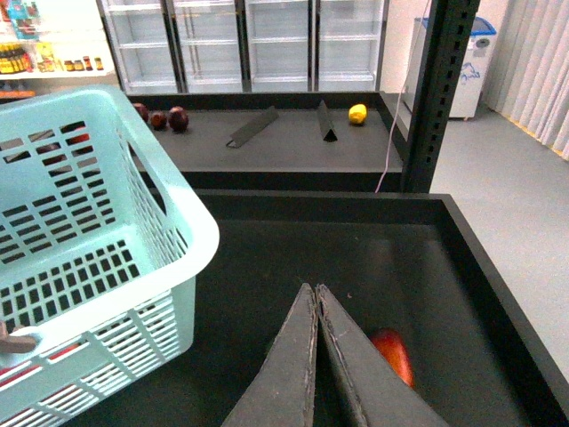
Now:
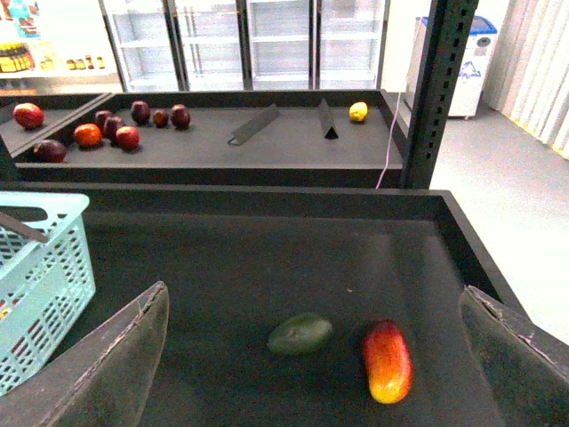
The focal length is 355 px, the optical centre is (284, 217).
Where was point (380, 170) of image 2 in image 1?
[380, 173]
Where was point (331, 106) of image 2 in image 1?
[330, 108]
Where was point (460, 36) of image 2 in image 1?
[461, 39]
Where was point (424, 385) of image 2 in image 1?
[425, 394]
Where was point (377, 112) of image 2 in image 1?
[376, 114]
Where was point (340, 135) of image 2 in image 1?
[339, 138]
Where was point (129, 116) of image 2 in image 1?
hidden
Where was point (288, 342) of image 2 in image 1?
hidden
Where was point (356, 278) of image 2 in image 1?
[355, 284]
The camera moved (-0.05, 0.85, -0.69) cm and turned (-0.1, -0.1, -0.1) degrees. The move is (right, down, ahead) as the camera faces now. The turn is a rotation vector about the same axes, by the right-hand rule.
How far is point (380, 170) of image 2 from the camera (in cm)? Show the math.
Same point in image 1: (380, 173)
Lens distortion: small
Corrected for the turn = (380, 173) rotated by (0.1, 0.1, 0.1) degrees = (381, 173)
Parallax in y = 173 − 170 = 3 px, too small to triangulate
Depth ≈ 87.0 cm
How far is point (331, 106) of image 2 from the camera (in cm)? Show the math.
Same point in image 1: (330, 108)
Lens distortion: small
Corrected for the turn = (330, 108) rotated by (0.1, 0.1, 0.1) degrees = (331, 107)
Parallax in y = 107 − 106 = 1 px, too small to triangulate
Depth ≈ 148.4 cm
